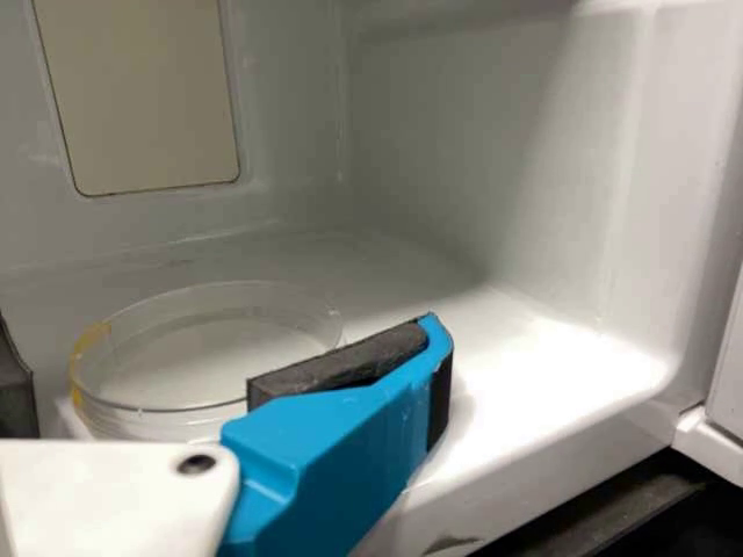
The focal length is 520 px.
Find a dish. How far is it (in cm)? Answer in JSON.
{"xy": [174, 337], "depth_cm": 22.3}
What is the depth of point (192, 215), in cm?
33.3
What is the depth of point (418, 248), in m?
0.30
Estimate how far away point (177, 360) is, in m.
0.21
